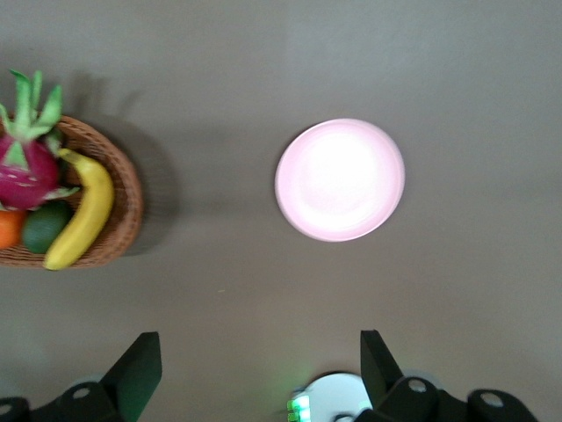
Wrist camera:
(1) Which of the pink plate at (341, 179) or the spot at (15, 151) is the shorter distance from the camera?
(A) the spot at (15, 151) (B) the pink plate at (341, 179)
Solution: (A) the spot at (15, 151)
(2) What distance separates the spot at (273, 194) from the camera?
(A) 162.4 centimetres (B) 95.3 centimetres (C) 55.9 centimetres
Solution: (C) 55.9 centimetres
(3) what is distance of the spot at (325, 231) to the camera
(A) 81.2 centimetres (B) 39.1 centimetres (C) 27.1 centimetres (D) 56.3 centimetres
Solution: (D) 56.3 centimetres
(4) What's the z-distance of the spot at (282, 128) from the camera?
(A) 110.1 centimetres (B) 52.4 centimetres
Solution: (B) 52.4 centimetres
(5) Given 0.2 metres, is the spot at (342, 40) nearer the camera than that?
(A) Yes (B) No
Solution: (B) No
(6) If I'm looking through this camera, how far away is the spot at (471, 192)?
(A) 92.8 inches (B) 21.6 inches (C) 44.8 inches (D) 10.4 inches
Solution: (B) 21.6 inches
